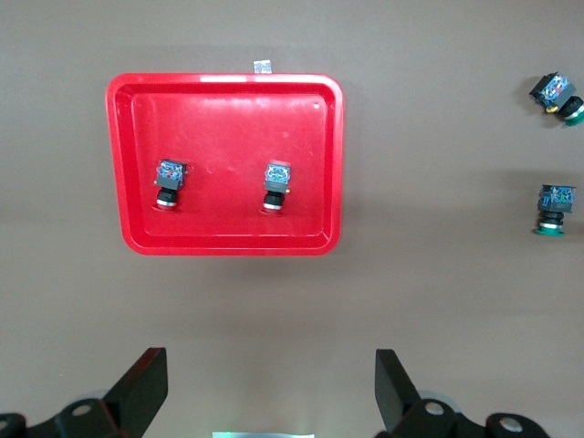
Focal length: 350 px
How big is the gap between the gripper tips and the red tray seen at (x=220, y=123), in mm? A rough figure will do. Tell me briefly.
Answer: Something like 429 mm.
